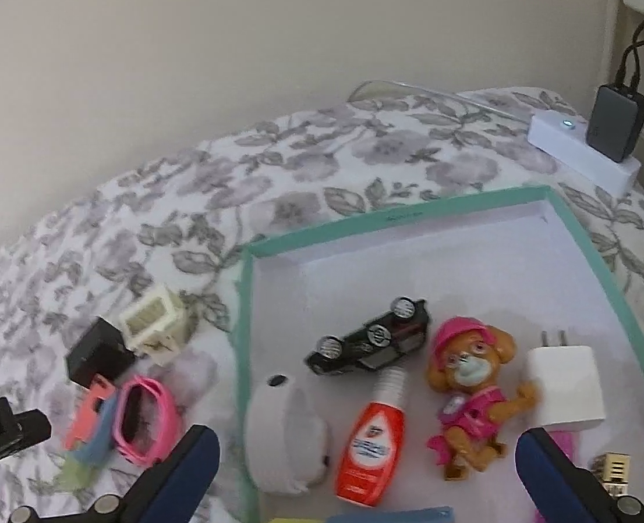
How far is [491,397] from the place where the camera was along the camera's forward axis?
147 millimetres

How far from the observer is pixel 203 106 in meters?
0.47

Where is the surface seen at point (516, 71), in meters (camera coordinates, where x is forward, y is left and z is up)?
(0.403, -0.259, 0.285)

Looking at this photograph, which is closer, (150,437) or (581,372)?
(581,372)

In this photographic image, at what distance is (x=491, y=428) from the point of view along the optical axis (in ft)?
0.47

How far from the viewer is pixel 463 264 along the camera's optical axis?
0.23 meters

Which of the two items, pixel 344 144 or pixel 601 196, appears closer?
pixel 601 196

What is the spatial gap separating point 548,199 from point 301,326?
0.674 ft

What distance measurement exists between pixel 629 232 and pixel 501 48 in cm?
31.6

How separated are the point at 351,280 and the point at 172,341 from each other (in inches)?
5.48

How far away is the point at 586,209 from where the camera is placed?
244mm

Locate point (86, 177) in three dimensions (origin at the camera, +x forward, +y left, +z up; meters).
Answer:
(0.524, 0.416, 0.166)

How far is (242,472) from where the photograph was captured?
0.509 feet

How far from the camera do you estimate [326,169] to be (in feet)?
1.13

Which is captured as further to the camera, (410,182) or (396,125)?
(396,125)

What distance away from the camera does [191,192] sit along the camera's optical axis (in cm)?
38.8

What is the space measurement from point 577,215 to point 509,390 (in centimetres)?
17.2

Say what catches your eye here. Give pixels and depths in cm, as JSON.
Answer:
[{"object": "teal-rimmed tray", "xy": [599, 286], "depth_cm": 18.0}]
